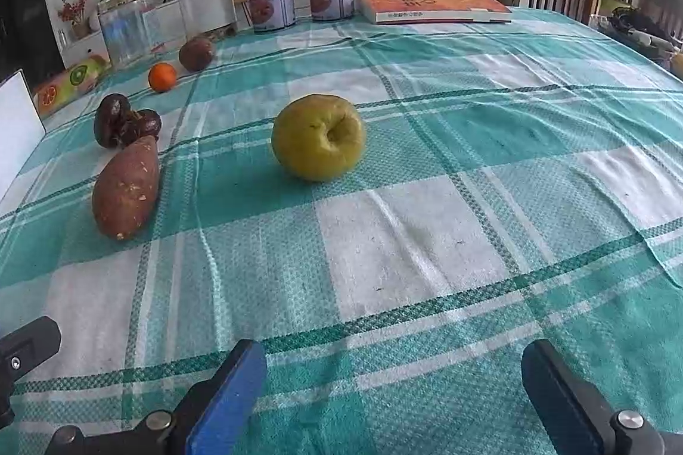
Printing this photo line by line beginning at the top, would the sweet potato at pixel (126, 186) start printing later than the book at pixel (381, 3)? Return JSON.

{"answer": "yes"}

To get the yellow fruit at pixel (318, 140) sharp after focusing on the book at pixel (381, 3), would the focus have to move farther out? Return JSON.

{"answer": "no"}

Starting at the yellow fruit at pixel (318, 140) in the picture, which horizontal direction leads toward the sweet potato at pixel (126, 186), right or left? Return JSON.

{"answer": "left"}

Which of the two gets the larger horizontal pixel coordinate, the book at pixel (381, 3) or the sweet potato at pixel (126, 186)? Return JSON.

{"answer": "the book"}

